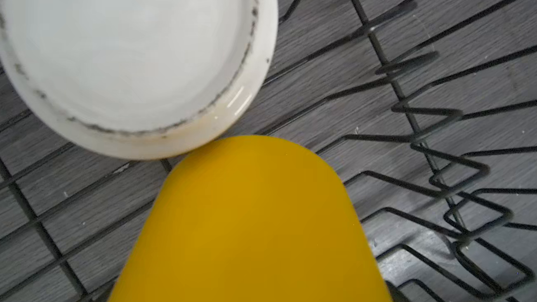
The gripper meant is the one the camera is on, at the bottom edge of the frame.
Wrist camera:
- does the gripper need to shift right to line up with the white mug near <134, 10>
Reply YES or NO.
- NO.
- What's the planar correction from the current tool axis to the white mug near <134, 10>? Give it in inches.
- Left by 1.1 in / up by 3.3 in.
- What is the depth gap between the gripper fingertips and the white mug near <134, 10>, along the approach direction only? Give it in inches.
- 0.6 in.
